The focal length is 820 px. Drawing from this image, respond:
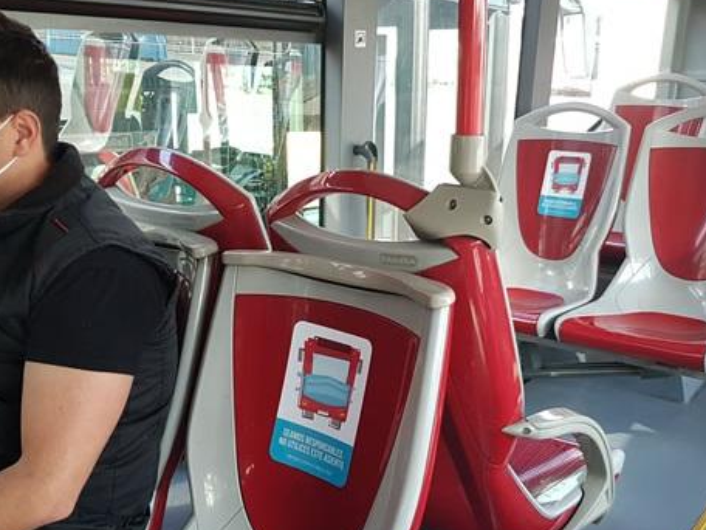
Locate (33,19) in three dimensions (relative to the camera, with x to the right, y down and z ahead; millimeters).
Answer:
(-907, -695, 2348)

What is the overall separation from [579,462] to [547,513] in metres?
0.29

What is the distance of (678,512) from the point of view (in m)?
2.72

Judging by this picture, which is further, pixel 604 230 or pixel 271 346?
pixel 604 230

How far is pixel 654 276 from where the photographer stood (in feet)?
11.1

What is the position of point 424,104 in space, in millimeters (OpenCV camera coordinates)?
(381, -847, 4380)

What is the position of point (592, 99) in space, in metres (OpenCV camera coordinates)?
(1.59, -1.09, 5.50)

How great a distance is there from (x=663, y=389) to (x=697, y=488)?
84 cm

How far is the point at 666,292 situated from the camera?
11.0 ft

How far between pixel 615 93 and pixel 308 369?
3.98 meters

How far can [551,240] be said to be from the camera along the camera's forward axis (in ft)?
11.8

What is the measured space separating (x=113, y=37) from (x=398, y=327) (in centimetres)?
193

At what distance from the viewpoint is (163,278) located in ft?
4.29

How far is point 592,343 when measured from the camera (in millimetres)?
2944

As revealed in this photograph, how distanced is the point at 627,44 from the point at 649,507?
4.10m

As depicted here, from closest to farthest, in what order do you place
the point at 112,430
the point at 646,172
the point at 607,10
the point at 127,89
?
the point at 112,430
the point at 127,89
the point at 646,172
the point at 607,10

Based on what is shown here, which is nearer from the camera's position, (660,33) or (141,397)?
(141,397)

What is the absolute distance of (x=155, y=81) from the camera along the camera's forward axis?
293cm

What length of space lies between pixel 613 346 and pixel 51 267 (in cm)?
216

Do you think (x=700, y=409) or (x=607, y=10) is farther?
(x=607, y=10)

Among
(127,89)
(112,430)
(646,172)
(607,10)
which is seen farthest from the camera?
(607,10)

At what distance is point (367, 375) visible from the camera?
122cm

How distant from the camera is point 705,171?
129 inches
